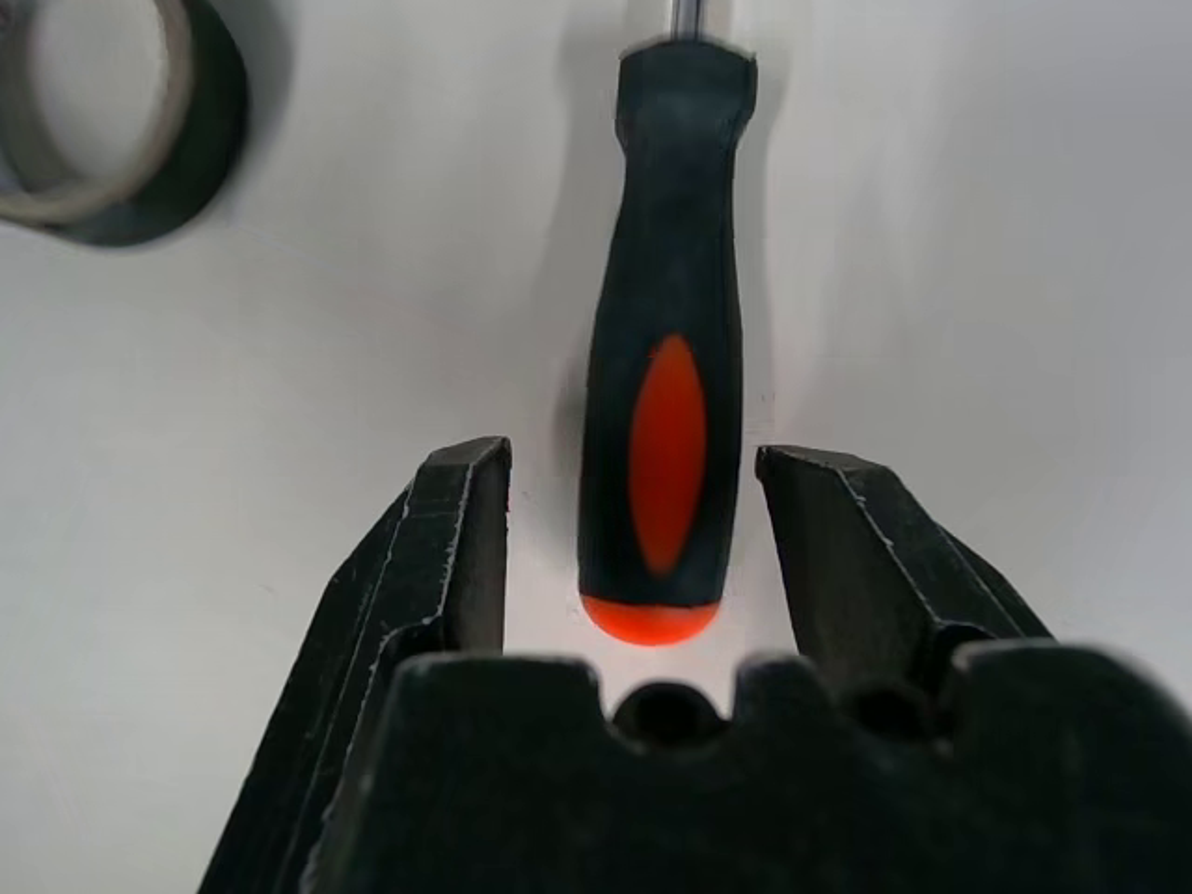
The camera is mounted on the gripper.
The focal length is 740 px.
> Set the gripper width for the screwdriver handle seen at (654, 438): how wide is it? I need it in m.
around 0.022 metres
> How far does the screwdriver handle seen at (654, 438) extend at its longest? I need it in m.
around 0.090 metres
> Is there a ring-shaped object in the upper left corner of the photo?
Yes, there is.
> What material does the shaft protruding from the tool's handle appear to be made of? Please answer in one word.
Metal
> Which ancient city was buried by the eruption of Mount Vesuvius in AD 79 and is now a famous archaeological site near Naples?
Pompeii
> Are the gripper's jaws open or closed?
They are open.
